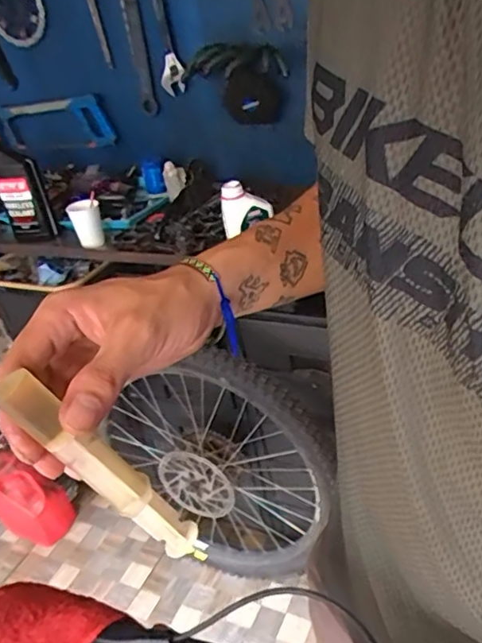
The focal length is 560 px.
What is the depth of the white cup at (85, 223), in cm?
128.4
